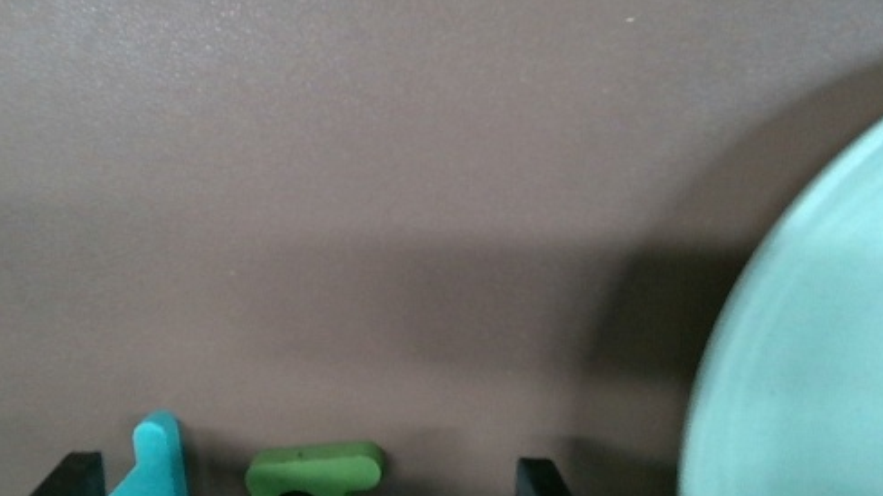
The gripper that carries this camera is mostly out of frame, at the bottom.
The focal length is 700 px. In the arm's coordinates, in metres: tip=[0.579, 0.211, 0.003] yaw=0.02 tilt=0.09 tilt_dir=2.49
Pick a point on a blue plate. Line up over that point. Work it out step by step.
Blue plate: at (811, 442)
Spot straight below the gripper: (318, 470)
Gap right in the image ≈ 0.113 m
Gap up in the image ≈ 0.008 m
Image right, in the arm's axes = (cos(yaw), sin(yaw)) = (cos(0.02), sin(0.02)) = (1.000, 0.020)
Image up, in the arm's axes = (-sin(yaw), cos(yaw)) = (-0.020, 1.000)
Move = gap right * image right + gap up * image up = 0.113 * (1.000, 0.020) + 0.008 * (-0.020, 1.000) = (0.113, 0.010) m
Goal = tip + move = (0.579, 0.211) + (0.113, 0.010) = (0.692, 0.221) m
Length of the move = sqrt(0.113^2 + 0.010^2) = 0.113 m
Lined up before the move (within 0.02 m)? 0.113 >= 0.02, so no
